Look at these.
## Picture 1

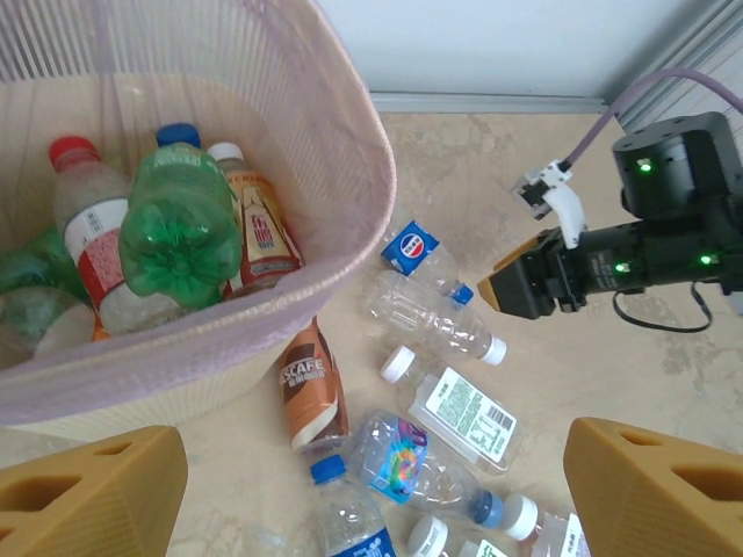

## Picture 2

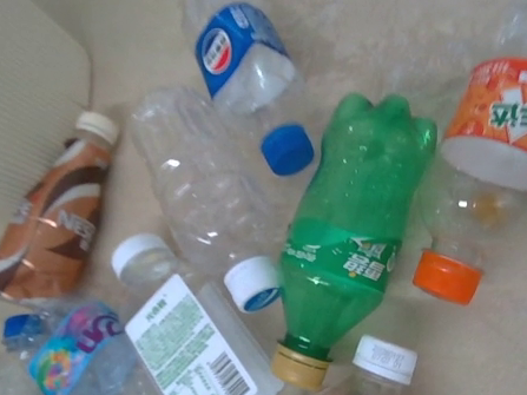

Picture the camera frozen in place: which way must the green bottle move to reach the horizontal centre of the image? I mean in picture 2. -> left
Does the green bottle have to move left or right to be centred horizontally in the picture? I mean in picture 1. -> right
